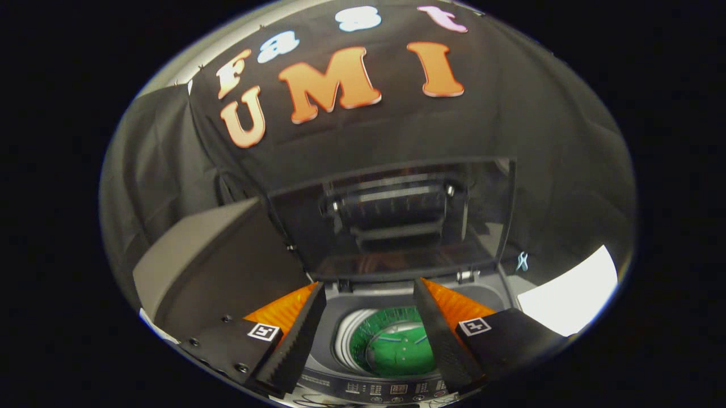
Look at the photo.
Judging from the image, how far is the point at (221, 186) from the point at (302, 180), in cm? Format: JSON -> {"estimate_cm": 54.8}
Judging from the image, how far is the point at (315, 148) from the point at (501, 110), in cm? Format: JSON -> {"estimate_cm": 83.8}
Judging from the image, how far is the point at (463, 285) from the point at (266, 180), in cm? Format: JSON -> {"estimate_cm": 97.8}
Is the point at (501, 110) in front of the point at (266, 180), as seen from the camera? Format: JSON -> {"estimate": true}
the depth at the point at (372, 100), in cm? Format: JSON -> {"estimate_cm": 57.7}
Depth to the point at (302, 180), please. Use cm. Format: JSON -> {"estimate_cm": 82.0}
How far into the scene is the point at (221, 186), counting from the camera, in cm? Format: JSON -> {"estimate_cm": 80.5}
